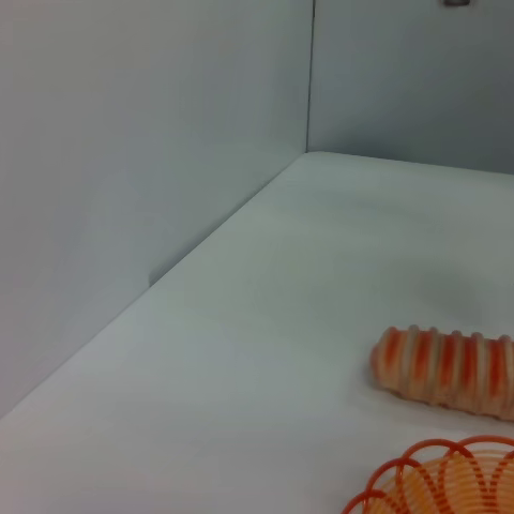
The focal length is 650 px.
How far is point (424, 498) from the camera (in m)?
0.352
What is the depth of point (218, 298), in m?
0.561
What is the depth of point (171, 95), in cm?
53.5
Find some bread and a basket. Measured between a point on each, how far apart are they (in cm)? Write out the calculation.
Bread: pixel (504, 379), depth ~ 40.6 cm
Basket: pixel (483, 473), depth ~ 36.6 cm
Gap in the image plane ~ 5.4 cm
Depth gap = 40.6 - 36.6 = 4.0 cm
Straight-line distance = sqrt(gap in the image plane**2 + depth gap**2) = sqrt(5.4**2 + 4.0**2) = 6.7 cm
